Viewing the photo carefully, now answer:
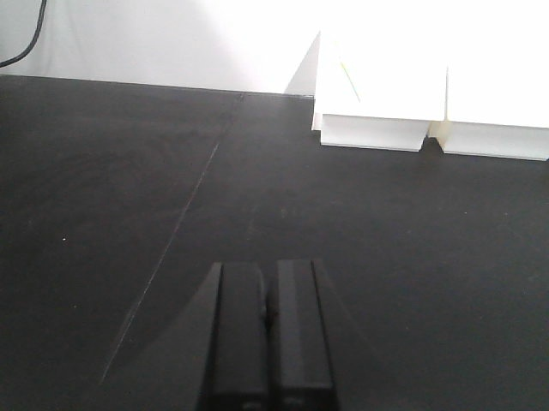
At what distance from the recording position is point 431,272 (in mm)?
359

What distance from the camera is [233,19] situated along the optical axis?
0.704 meters

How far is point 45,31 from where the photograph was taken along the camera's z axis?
741mm

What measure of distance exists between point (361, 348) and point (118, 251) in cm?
32.6

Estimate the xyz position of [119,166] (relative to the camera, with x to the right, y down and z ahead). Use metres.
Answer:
(-0.172, -0.023, 0.500)

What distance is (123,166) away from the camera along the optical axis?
50.1 cm

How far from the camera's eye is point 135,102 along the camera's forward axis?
0.685 meters

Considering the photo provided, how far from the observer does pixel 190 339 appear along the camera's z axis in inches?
3.11

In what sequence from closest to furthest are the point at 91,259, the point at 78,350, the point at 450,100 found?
the point at 78,350 < the point at 91,259 < the point at 450,100

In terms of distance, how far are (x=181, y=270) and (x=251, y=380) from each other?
28.8 cm

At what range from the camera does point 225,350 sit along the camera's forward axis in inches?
3.19

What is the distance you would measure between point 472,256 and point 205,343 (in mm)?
361

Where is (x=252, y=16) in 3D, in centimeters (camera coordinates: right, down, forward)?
(-2.1, -27.9, 69.9)

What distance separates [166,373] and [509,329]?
1.042ft

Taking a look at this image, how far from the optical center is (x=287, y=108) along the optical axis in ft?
2.249

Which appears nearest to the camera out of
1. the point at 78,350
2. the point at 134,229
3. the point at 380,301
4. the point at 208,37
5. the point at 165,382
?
the point at 165,382

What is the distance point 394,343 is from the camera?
29.6cm

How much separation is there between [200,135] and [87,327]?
33.4 centimetres

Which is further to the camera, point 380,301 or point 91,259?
point 91,259

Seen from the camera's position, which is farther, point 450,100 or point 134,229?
point 450,100

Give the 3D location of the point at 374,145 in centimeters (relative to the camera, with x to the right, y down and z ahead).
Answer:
(14.4, -5.3, 56.1)

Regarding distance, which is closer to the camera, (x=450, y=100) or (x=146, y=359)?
(x=146, y=359)

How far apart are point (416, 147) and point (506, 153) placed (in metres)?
0.112
